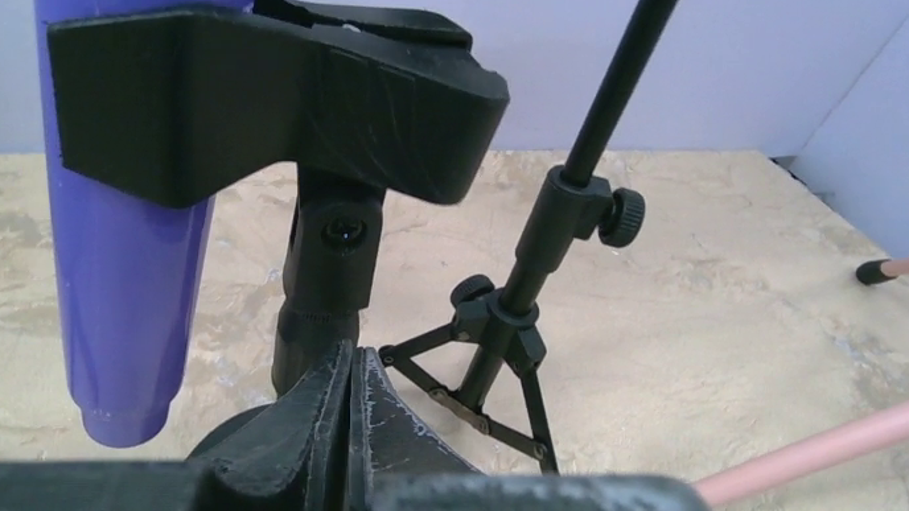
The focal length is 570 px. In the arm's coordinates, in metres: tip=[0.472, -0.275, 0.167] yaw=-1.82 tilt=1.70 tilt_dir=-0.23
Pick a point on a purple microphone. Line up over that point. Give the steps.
Purple microphone: at (138, 207)
Going straight down, the gripper lands at: (353, 356)
Error right in the picture ≈ -0.046 m
Error up in the picture ≈ -0.011 m, ignoring height (the point only appears above the landing spot because of the viewpoint)
Picture right, in the arm's axes = (cos(yaw), sin(yaw)) = (cos(-1.82), sin(-1.82)) = (-0.247, -0.969)
Picture up, in the arm's axes = (-sin(yaw), cos(yaw)) = (0.969, -0.247)
Move = error right · picture right + error up · picture up = -0.046 · (-0.247, -0.969) + (-0.011) · (0.969, -0.247) = (0.001, 0.047) m
Goal = tip + move = (0.472, -0.275) + (0.001, 0.047) = (0.473, -0.228) m
Length of the move = √(0.001² + 0.047²) = 0.047 m
Already lined up (within 0.02 m)? 0.047 ≥ 0.02, so no
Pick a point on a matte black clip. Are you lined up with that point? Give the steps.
Matte black clip: at (342, 90)
Going straight down, the gripper lands at: (353, 356)
Error right in the picture ≈ -0.011 m
Error up in the picture ≈ -0.001 m
Picture right, in the arm's axes = (cos(yaw), sin(yaw)) = (cos(-1.82), sin(-1.82)) = (-0.247, -0.969)
Picture up, in the arm's axes = (-sin(yaw), cos(yaw)) = (0.969, -0.247)
Move = error right · picture right + error up · picture up = -0.011 · (-0.247, -0.969) + (-0.001) · (0.969, -0.247) = (0.002, 0.011) m
Goal = tip + move = (0.472, -0.275) + (0.002, 0.011) = (0.474, -0.264) m
Length of the move = √(0.002² + 0.011²) = 0.011 m
Lined up (within 0.02 m)? 0.011 < 0.02, so yes
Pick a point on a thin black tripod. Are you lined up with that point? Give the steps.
Thin black tripod: at (488, 354)
Going straight down, the gripper lands at: (353, 356)
Error right in the picture ≈ 0.068 m
Error up in the picture ≈ 0.073 m
Picture right, in the arm's axes = (cos(yaw), sin(yaw)) = (cos(-1.82), sin(-1.82)) = (-0.247, -0.969)
Picture up, in the arm's axes = (-sin(yaw), cos(yaw)) = (0.969, -0.247)
Move = error right · picture right + error up · picture up = 0.068 · (-0.247, -0.969) + 0.073 · (0.969, -0.247) = (0.054, -0.084) m
Goal = tip + move = (0.472, -0.275) + (0.054, -0.084) = (0.526, -0.359) m
Length of the move = √(0.054² + (-0.084)²) = 0.100 m
Lined up (within 0.02 m)? 0.100 ≥ 0.02, so no
